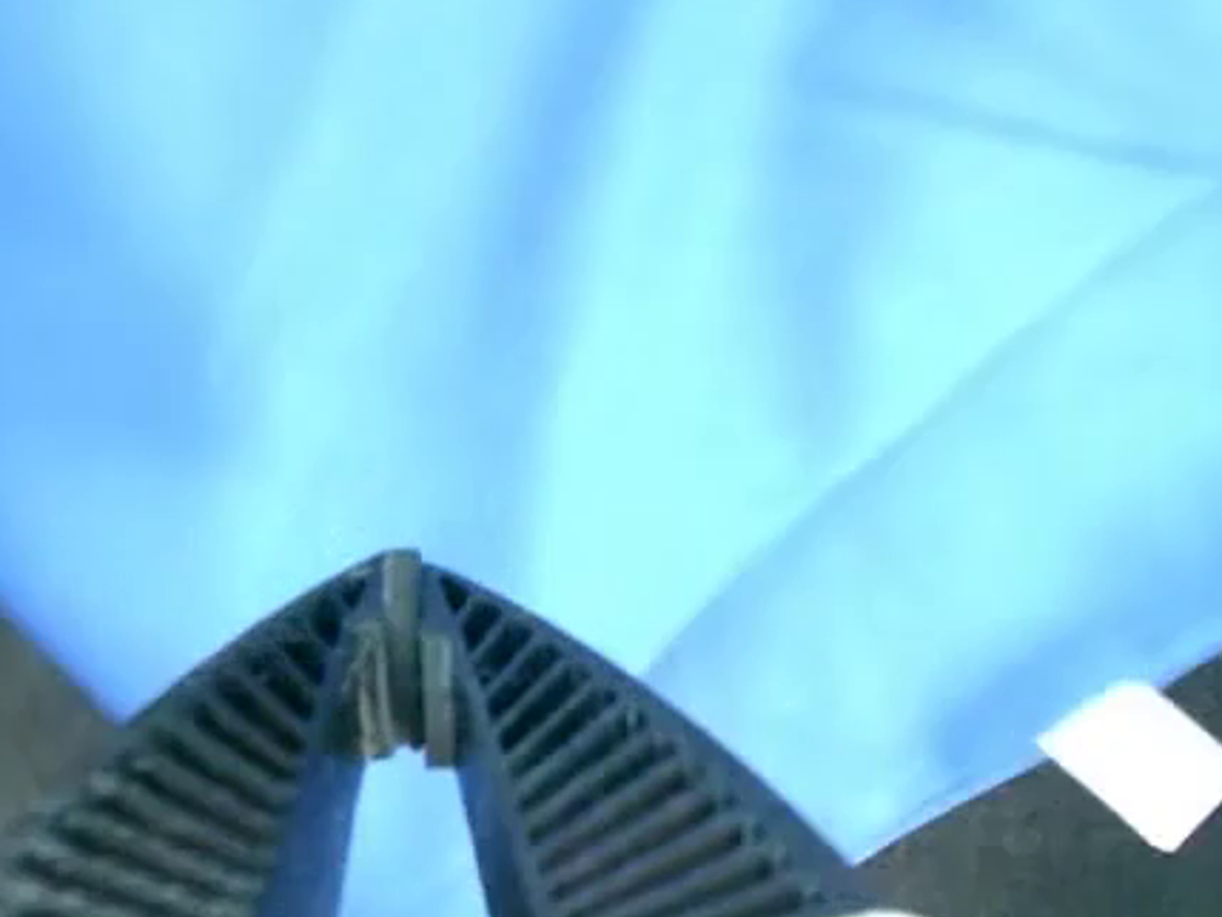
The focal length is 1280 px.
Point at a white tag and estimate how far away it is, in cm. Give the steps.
Location: (1143, 761)
Opposite edges: (1083, 704), (1210, 815)
Size in the image = sqrt((1210 - 1083)**2 + (815 - 704)**2) = 169 px
Real size ~ 2.4 cm
Distance from the camera = focal length * real size / size in the image = 1280 * 2.4 / 169 = 18.2 cm
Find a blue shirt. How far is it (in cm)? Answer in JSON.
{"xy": [730, 180], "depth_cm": 18.1}
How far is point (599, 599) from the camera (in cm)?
19.1
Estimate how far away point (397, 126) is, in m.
0.184
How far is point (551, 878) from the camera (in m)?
0.090
